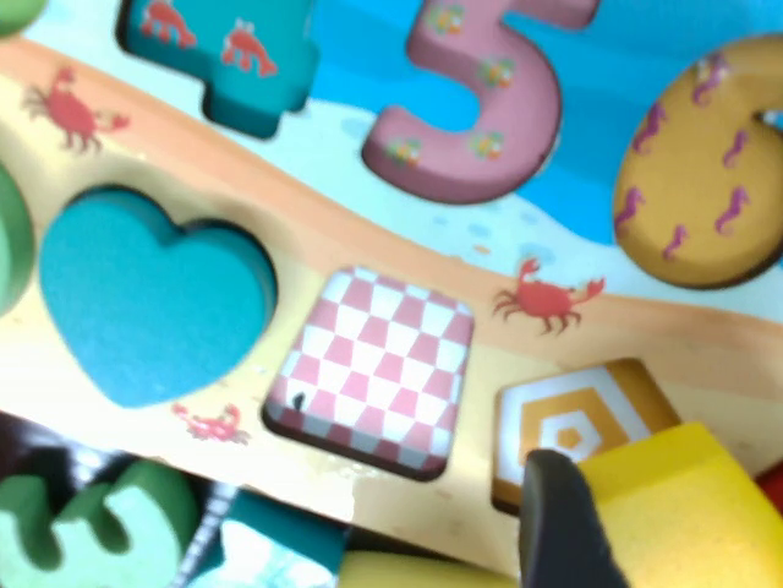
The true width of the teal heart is 3 centimetres.
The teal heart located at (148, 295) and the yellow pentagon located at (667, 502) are 7 centimetres apart.
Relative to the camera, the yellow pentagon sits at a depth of 10 centimetres.
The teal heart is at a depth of 10 centimetres.
